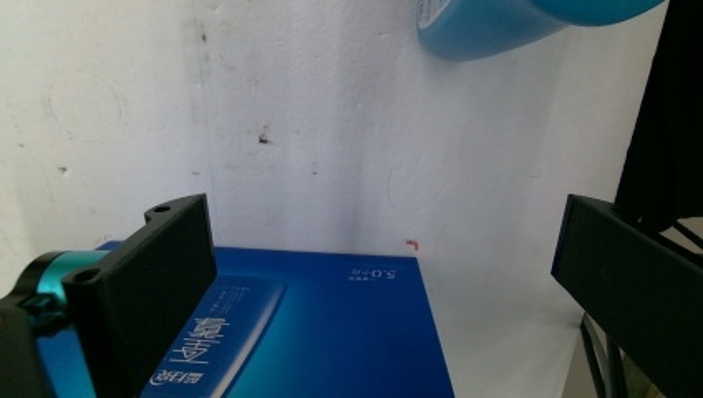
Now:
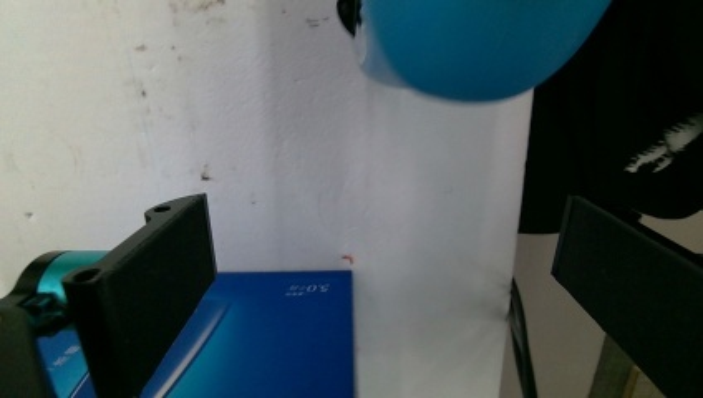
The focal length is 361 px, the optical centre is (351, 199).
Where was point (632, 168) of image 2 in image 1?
out of view
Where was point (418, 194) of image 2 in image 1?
[501, 177]
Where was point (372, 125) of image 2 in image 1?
[460, 92]
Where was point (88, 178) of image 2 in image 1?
[132, 132]
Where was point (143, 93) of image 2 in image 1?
[203, 37]
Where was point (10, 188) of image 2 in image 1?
[45, 138]
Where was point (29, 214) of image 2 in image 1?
[63, 169]
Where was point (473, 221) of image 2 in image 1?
[559, 211]
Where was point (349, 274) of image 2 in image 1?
[414, 261]
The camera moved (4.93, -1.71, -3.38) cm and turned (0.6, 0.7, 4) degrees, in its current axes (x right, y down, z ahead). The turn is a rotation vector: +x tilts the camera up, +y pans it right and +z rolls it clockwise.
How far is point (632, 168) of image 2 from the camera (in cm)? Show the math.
Same point in image 1: out of view, so can't triangulate
Depth by eye ≈ 35.4 cm
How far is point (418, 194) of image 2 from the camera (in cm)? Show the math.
Same point in image 1: (501, 177)
Lens distortion: small
Without the rotation = (501, 177) rotated by (-0.6, -0.7, -4) degrees = (494, 171)
Shift in x = 494 − 418 = 76 px
Pixels from centre = 494 − 351 = 143 px
Depth = (focal length × move right − pixels from centre × move ahead) / shift = (361 × 4.93 − 143 × (-3.38)) / 76 = (1779.73 − (-483.34)) / 76 = 2263.07 / 76 = 29.8 cm
